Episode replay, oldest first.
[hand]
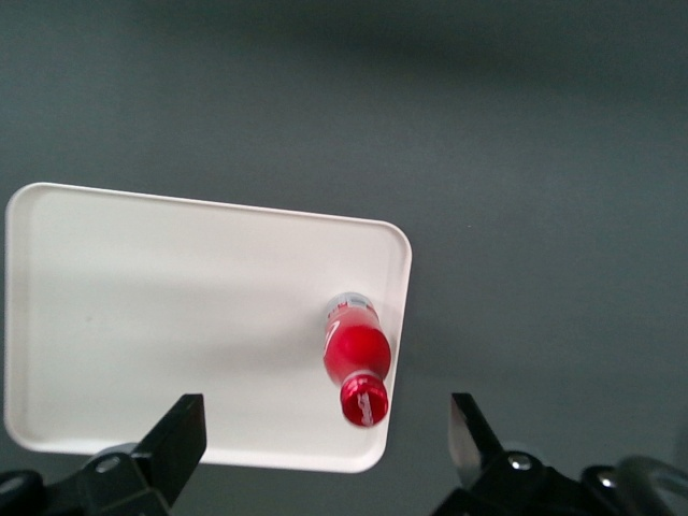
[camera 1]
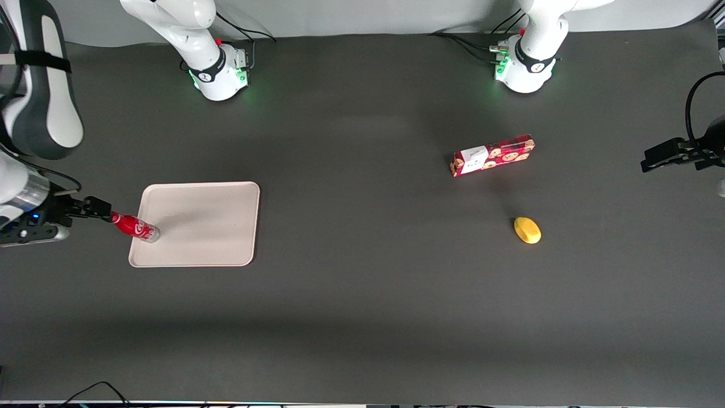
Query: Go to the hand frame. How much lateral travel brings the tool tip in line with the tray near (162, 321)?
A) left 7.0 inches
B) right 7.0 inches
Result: A
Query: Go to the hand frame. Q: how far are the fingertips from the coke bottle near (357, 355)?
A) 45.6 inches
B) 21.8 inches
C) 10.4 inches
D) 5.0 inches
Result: D
